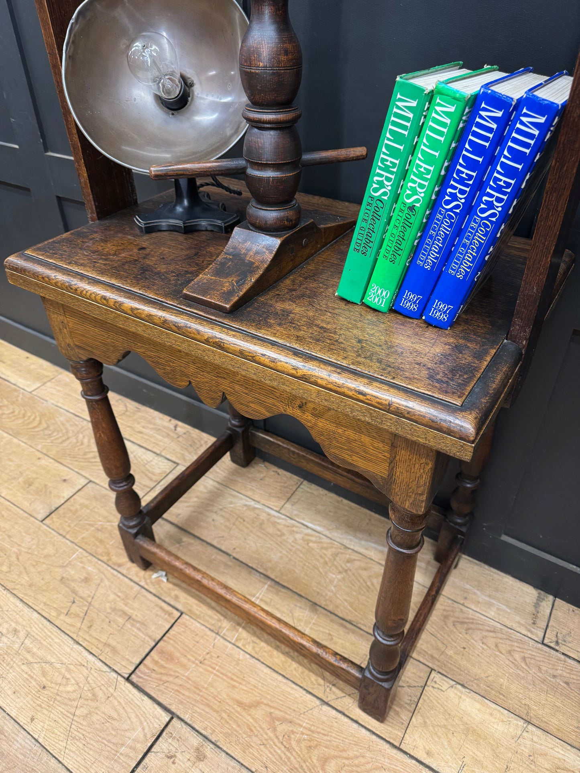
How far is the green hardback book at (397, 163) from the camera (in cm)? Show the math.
Opposite edges: (442, 64), (336, 294)
True span ≈ 33.5 cm
Span in the image = sqrt((442 - 336)^2 + (294 - 64)^2) = 253 px
Focal length ≈ 540 px
Depth = focal length * true span / span in the image = 540 * 33.5 / 253 = 71.5 cm
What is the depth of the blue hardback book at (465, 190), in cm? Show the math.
Opposite edges: (522, 68), (396, 311)
True span ≈ 34.5 cm
Span in the image = sqrt((522 - 396)^2 + (311 - 68)^2) = 274 px
Depth = focal length * true span / span in the image = 540 * 34.5 / 274 = 68.0 cm
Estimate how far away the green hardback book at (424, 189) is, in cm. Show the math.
Opposite edges: (484, 67), (368, 306)
True span ≈ 34.1 cm
Span in the image = sqrt((484 - 368)^2 + (306 - 67)^2) = 266 px
Depth = focal length * true span / span in the image = 540 * 34.1 / 266 = 69.2 cm
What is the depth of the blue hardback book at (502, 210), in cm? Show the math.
Opposite edges: (560, 73), (444, 328)
True span ≈ 34.6 cm
Span in the image = sqrt((560 - 444)^2 + (328 - 73)^2) = 280 px
Depth = focal length * true span / span in the image = 540 * 34.6 / 280 = 66.7 cm
